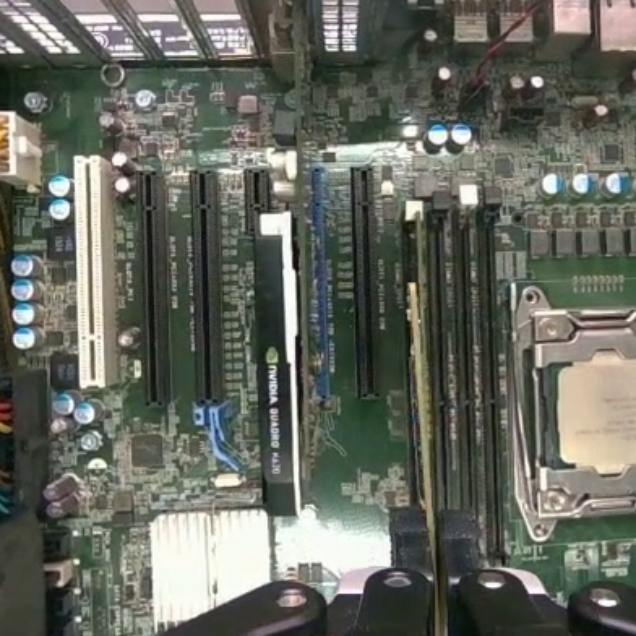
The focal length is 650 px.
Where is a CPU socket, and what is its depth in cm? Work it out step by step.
Position in the image: (605, 409)
Edge pixels: (597, 308), (611, 514)
Apparent size = sqrt((611 - 597)^2 + (514 - 308)^2) = 206 px
Real size ≈ 8.3 cm
Distance = focal length * real size / apparent size = 650 * 8.3 / 206 = 26.2 cm
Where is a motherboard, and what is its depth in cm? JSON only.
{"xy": [198, 542], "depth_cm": 24.1}
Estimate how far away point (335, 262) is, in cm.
25.6
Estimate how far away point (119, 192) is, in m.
0.240
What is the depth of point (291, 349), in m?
0.185
